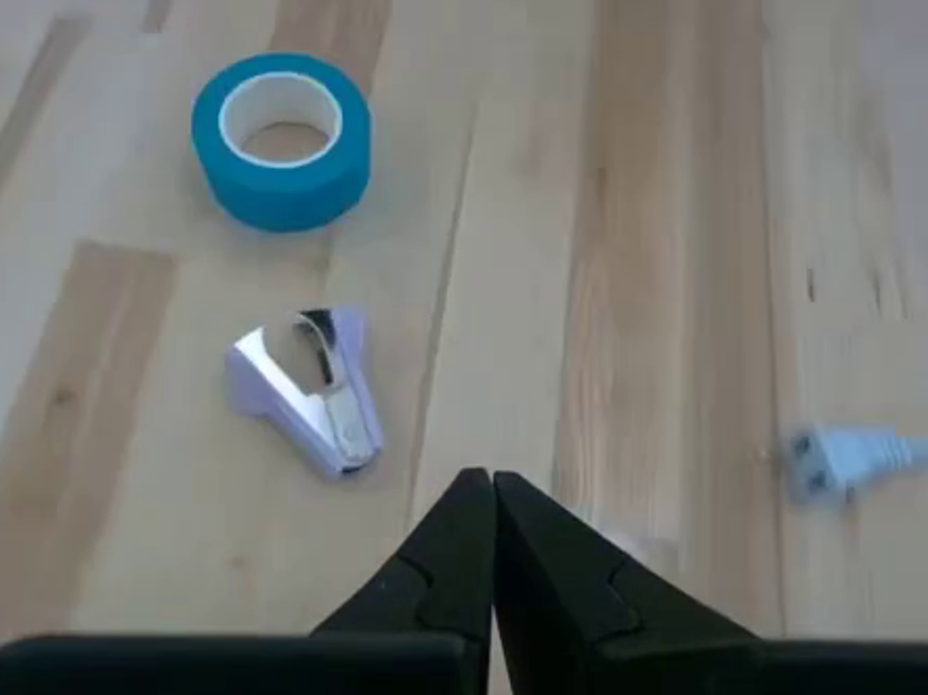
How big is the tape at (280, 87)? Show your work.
True span ~ 6.5 cm
Edges: (281, 53), (281, 229)
Span in pixels = 229 - 53 = 176 px
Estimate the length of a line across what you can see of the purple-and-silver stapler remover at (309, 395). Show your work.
True span ~ 4.5 cm
Edges: (235, 406), (368, 387)
Span in pixels = sqrt((368 - 235)**2 + (406 - 387)**2) = 134 px
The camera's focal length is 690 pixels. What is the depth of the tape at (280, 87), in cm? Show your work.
Distance = focal length * true span / span in pixels = 690 * 6.5 / 176 = 25.5 cm
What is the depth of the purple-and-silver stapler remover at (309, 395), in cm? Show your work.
Distance = focal length * true span / span in pixels = 690 * 4.5 / 134 = 23.2 cm
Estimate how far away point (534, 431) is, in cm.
23.1
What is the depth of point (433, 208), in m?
0.26
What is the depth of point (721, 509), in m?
0.23
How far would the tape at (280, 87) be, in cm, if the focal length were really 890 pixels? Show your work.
Distance = focal length * true span / span in pixels = 890 * 6.5 / 176 = 32.9 cm
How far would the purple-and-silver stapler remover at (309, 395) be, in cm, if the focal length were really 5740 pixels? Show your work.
Distance = focal length * true span / span in pixels = 5740 * 4.5 / 134 = 192.8 cm
